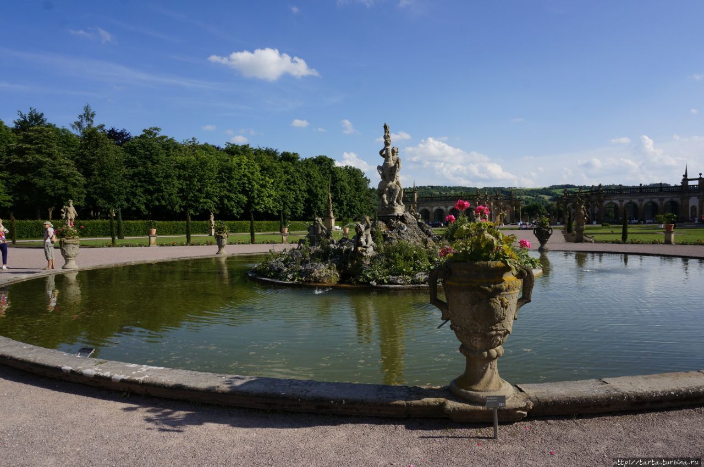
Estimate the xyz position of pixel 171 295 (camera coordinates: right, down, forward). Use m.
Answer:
(-5.01, 1.72, 12.30)

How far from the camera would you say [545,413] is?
429 centimetres

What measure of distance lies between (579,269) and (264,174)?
2076 inches

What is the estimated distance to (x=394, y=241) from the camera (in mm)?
15477

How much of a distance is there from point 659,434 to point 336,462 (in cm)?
284

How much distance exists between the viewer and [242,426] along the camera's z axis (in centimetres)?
423

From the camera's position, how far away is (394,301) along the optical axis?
11117 millimetres

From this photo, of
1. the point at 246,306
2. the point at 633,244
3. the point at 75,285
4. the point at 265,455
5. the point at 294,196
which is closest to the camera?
the point at 265,455

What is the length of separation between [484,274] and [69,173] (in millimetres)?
50965

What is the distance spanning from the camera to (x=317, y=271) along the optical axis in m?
13.9

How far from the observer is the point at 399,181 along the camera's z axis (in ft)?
63.1

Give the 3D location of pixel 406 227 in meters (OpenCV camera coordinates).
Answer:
(2.10, -0.22, 17.00)

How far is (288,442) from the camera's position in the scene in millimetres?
3902

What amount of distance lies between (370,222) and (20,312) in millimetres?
9956

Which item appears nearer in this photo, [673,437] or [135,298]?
[673,437]

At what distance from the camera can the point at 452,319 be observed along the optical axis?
4395 mm

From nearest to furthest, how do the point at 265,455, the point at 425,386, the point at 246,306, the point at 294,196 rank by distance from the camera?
the point at 265,455 → the point at 425,386 → the point at 246,306 → the point at 294,196

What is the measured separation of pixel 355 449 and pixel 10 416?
3.62 meters

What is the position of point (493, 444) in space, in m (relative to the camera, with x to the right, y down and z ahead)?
(1.22, 1.82, 3.81)

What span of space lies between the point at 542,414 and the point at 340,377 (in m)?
2.50

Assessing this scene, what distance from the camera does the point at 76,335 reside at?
8.04m

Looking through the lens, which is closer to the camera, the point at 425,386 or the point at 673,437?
the point at 673,437

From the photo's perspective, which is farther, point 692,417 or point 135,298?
point 135,298
